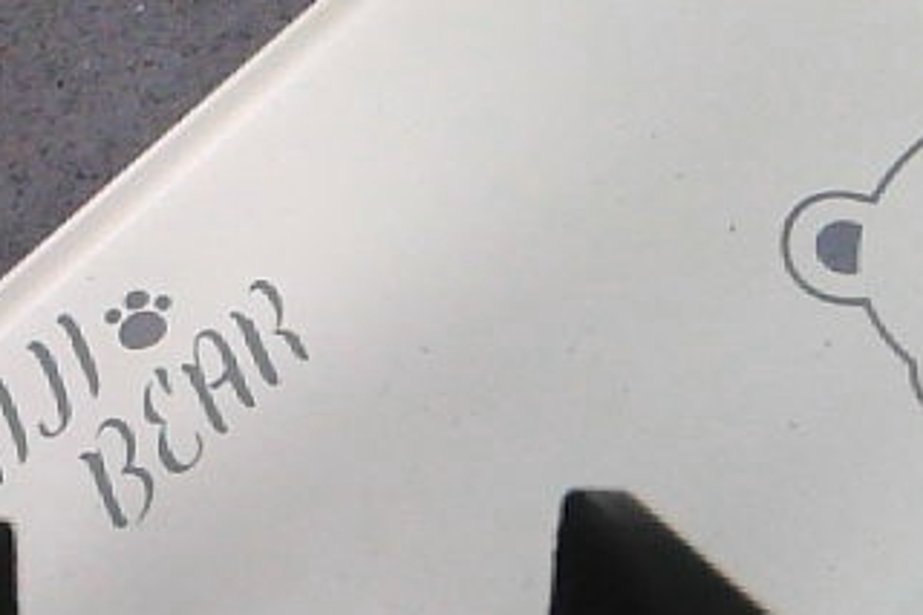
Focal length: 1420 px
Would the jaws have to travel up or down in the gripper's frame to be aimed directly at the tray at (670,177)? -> Down.
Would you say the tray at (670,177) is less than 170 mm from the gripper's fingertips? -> No.
